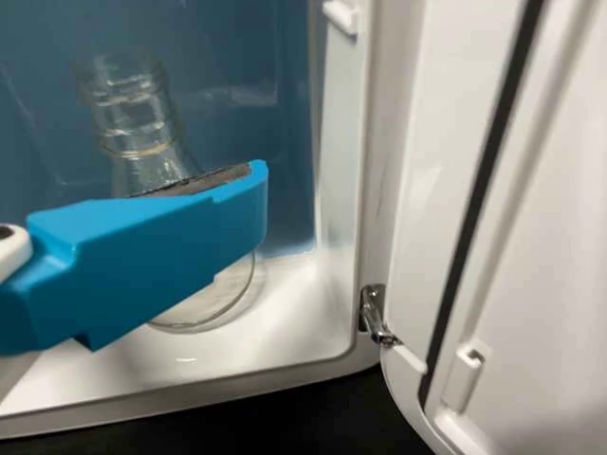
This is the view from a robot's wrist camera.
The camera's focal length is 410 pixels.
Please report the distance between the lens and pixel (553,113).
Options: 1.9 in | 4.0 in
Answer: 4.0 in
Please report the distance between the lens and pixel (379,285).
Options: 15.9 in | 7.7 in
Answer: 7.7 in
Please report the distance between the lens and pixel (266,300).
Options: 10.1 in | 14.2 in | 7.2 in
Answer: 10.1 in
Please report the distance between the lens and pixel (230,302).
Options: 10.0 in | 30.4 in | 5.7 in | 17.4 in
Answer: 10.0 in
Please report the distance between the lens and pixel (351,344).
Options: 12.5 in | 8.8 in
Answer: 8.8 in
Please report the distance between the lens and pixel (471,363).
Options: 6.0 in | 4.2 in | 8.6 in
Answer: 6.0 in
